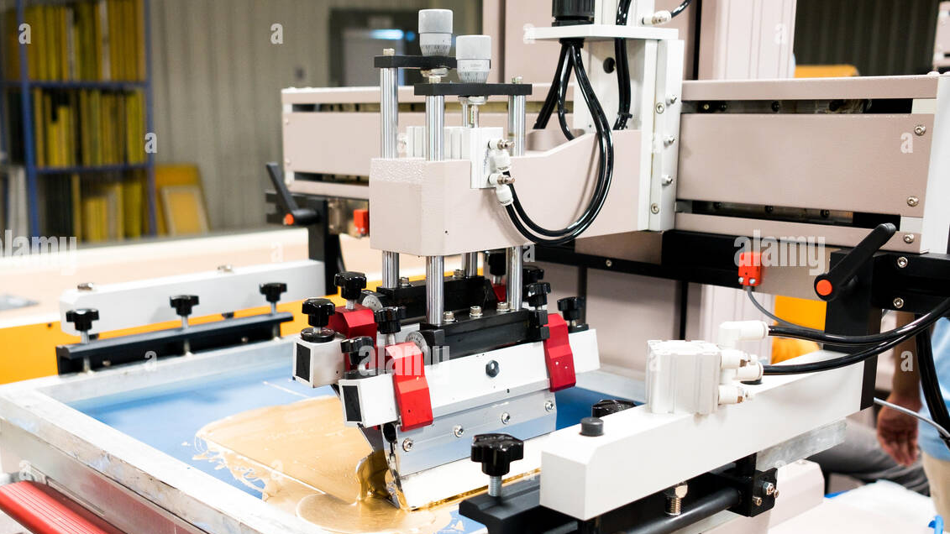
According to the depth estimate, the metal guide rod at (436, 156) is 1.30 meters from the camera.
